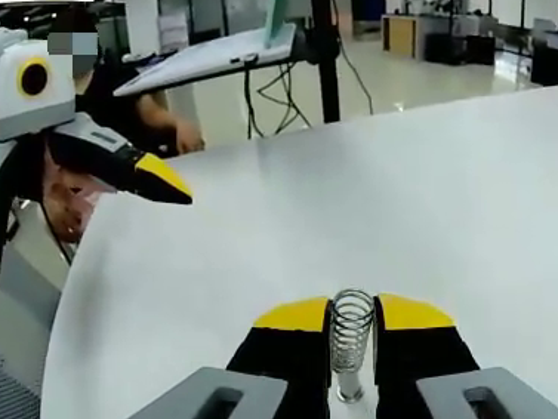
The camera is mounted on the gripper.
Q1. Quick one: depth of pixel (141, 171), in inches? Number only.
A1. 8.1

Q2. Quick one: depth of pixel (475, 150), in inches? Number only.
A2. 14.9

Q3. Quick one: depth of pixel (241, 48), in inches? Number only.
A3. 16.4

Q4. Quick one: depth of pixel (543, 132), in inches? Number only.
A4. 15.3

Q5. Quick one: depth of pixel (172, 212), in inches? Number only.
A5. 14.7

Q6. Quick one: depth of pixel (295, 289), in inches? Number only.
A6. 9.9

